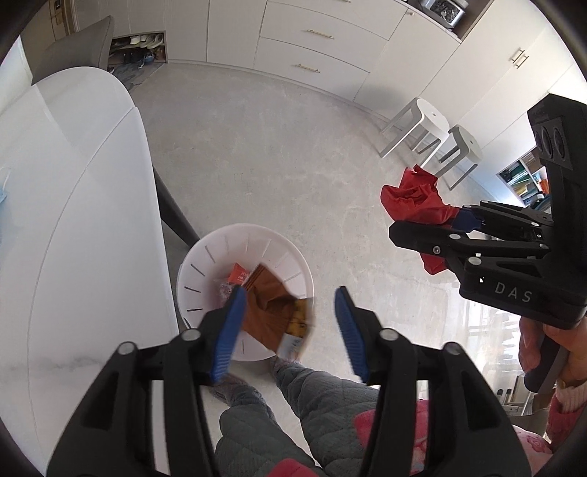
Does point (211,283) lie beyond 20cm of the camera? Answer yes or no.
Yes.
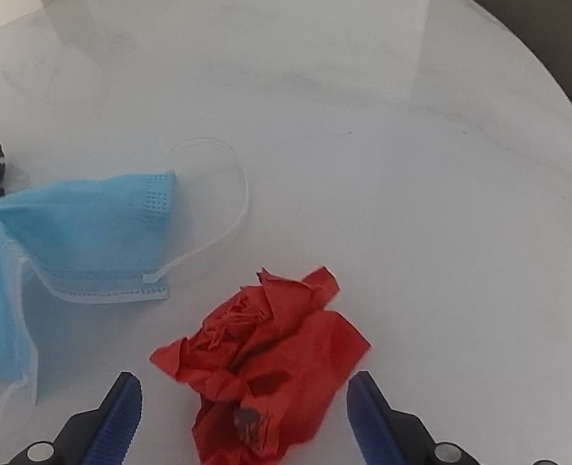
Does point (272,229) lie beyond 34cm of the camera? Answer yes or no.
No.
